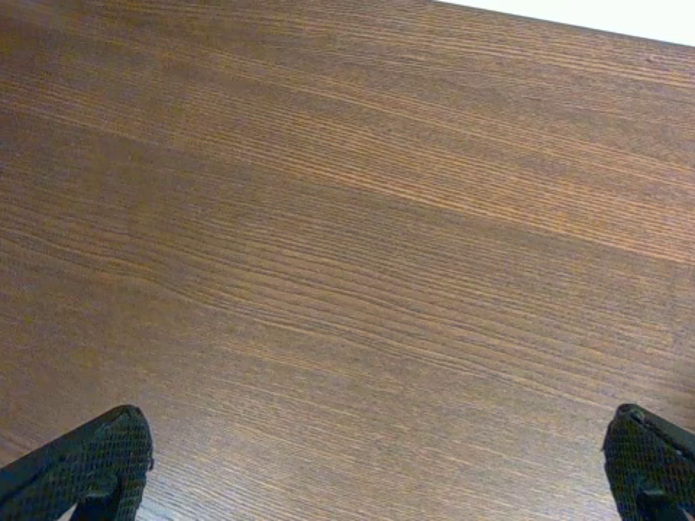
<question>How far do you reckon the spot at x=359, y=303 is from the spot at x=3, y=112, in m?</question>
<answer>Best guess: 0.311 metres.</answer>
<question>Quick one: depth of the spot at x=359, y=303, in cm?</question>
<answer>I'd say 31.7 centimetres.</answer>
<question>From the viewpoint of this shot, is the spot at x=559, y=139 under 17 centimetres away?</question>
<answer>No.</answer>
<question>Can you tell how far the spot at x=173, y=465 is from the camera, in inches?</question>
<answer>The camera is 12.7 inches from the spot at x=173, y=465.</answer>
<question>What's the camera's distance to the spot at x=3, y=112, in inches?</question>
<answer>14.8 inches, roughly.</answer>
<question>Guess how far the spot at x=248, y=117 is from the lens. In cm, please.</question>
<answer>34.5 centimetres, roughly.</answer>
